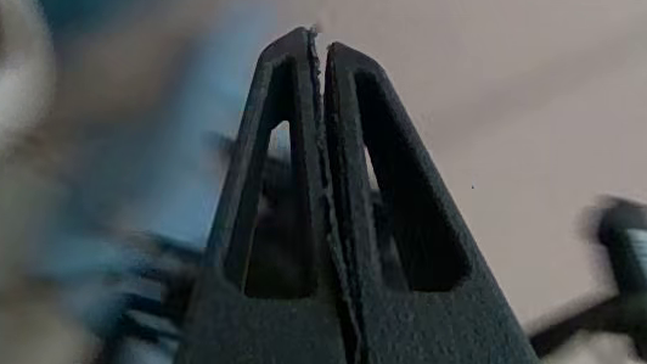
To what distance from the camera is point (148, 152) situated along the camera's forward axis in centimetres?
112.5

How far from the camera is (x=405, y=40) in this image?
1496 mm

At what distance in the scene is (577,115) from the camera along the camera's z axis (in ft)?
4.924

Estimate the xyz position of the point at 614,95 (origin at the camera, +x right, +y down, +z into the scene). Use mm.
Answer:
(515, -158, 1471)

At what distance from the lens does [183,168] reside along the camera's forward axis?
1.055m

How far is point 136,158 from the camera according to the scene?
1.147m

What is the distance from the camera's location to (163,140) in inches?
43.55

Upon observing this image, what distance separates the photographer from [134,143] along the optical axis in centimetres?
118.1

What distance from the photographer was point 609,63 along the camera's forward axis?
1.445 m

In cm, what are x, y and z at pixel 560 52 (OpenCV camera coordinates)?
(41.8, -23.3, 145.3)

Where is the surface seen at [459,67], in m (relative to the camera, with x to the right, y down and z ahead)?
(0.250, -0.215, 1.500)

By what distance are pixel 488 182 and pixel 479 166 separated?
0.036 m

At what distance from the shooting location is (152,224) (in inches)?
41.57
